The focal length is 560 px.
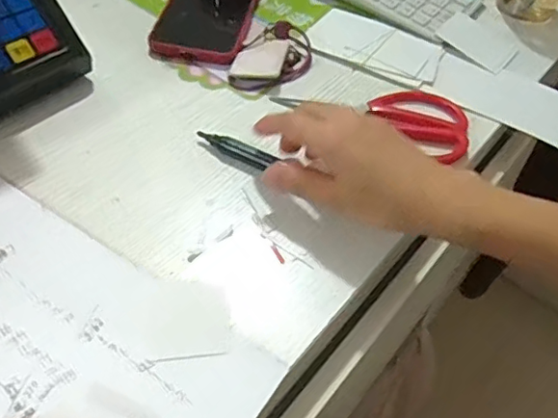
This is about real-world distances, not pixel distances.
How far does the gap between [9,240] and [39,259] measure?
0.082 ft

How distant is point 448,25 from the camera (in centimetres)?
54.8

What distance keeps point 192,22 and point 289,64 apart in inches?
11.53

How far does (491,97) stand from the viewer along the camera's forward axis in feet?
1.607

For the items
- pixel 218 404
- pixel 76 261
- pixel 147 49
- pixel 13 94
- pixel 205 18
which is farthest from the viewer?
pixel 205 18

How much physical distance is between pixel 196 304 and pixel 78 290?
0.071 metres

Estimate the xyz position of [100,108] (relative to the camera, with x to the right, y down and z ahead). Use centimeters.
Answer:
(-13.9, -8.0, 45.8)

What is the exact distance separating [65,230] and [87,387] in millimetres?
109

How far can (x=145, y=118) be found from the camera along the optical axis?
45.5 cm

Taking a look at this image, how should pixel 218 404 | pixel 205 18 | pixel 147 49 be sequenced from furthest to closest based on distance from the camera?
pixel 205 18, pixel 147 49, pixel 218 404

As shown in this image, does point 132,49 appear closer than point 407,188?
No

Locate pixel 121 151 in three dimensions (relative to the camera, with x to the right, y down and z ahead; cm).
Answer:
(-11.5, -4.3, 43.1)

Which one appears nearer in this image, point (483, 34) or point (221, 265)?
point (221, 265)

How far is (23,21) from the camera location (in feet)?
1.409

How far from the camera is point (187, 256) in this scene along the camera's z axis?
374mm

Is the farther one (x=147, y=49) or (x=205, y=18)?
(x=205, y=18)

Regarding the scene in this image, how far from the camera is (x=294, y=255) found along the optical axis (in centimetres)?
37.9

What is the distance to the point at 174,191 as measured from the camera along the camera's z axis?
41.0 cm

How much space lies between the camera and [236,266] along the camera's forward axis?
0.372m

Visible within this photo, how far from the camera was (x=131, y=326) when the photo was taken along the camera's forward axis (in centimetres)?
34.2

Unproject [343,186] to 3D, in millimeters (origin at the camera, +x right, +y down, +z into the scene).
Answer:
(41, -14, 354)

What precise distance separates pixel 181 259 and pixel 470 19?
1.272ft

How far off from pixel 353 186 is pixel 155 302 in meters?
0.139
